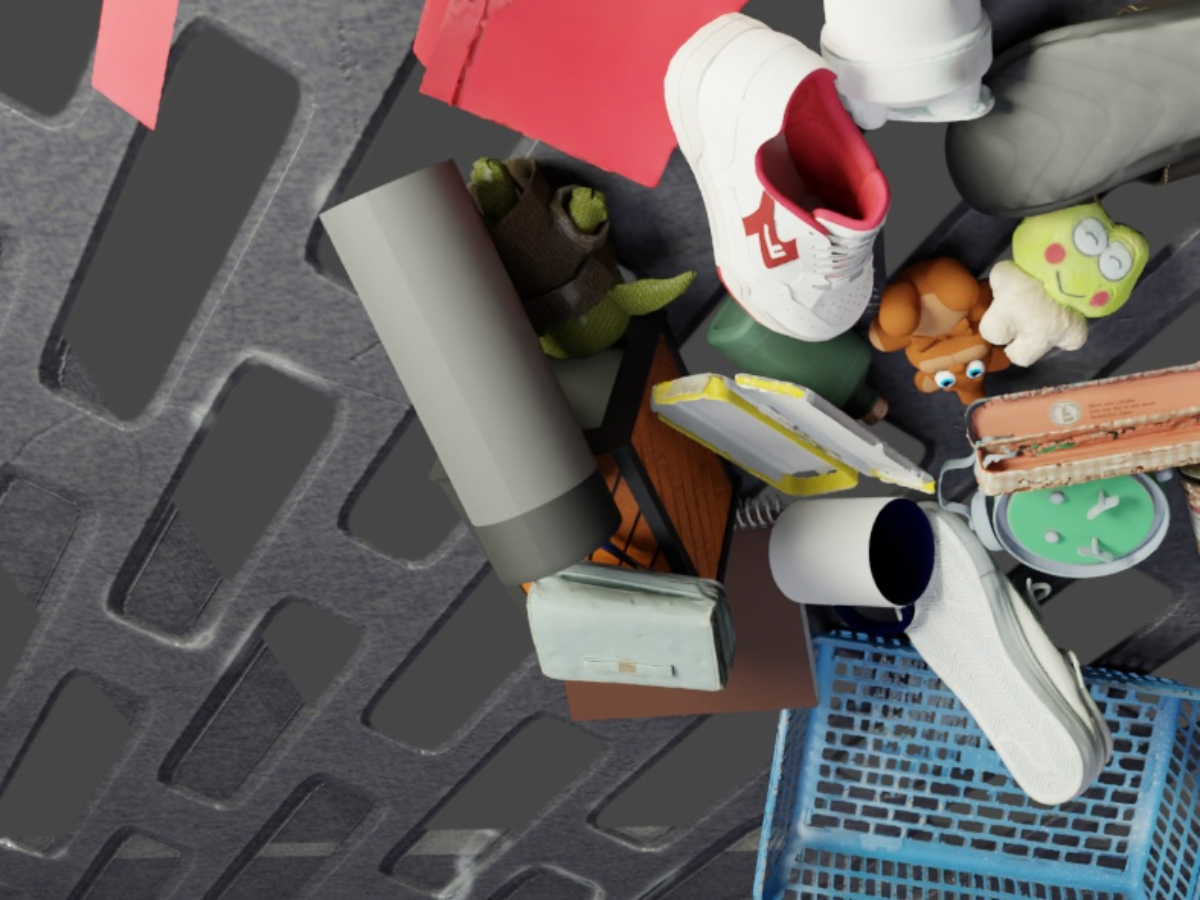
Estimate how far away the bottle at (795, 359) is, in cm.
94.7
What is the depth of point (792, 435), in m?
0.944
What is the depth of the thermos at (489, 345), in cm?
82.9
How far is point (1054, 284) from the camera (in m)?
0.864
